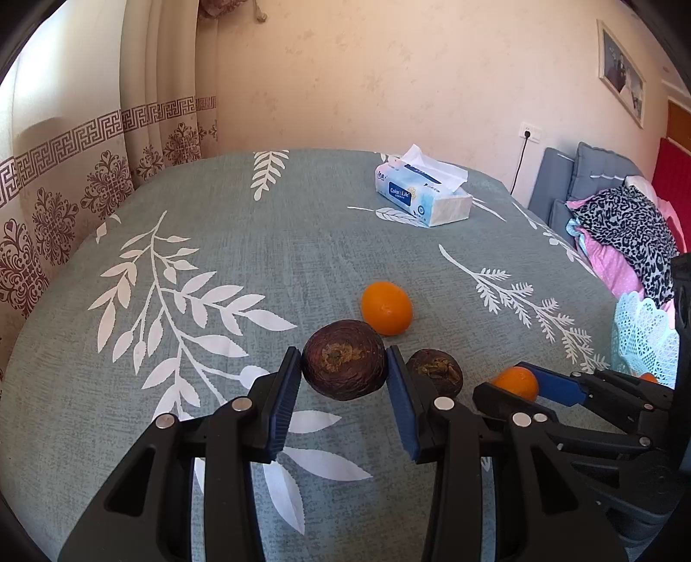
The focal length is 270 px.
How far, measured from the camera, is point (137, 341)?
16.7 centimetres

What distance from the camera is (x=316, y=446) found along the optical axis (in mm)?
136

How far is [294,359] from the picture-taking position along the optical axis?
112 millimetres

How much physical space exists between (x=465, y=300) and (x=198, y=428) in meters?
0.240

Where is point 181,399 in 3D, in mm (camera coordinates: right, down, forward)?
(-109, 76, 143)

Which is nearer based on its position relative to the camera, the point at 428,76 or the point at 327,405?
the point at 327,405

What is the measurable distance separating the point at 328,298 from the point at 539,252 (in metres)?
0.332

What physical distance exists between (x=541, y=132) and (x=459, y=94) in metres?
0.619

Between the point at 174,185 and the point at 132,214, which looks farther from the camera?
the point at 174,185

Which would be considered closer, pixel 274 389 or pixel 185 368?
pixel 274 389

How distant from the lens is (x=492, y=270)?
0.278 meters

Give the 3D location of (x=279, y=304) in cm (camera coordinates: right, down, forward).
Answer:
(-5.2, 1.6, 21.6)

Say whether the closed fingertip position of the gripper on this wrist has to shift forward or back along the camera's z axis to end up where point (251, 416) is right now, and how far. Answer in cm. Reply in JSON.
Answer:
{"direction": "back", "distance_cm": 5.7}

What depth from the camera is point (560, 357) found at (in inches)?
7.39

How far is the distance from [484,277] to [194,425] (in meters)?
0.290

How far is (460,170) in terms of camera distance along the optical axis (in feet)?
1.044

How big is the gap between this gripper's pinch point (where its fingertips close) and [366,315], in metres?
0.070

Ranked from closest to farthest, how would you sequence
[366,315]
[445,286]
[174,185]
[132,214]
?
[366,315] < [445,286] < [132,214] < [174,185]

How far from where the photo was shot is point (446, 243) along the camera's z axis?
305mm

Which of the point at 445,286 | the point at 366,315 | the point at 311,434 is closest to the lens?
the point at 311,434

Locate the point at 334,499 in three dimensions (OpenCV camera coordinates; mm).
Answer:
(-4, 118, 112)

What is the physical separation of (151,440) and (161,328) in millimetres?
162

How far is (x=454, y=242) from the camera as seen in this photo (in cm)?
30.9

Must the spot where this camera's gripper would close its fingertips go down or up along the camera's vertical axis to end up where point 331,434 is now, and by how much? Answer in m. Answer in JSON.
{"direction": "down", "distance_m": 0.055}

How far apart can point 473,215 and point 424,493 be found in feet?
1.271

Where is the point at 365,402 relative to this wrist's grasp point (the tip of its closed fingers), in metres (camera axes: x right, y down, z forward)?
(0.015, 0.041, 0.030)

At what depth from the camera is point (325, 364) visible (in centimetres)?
11.5
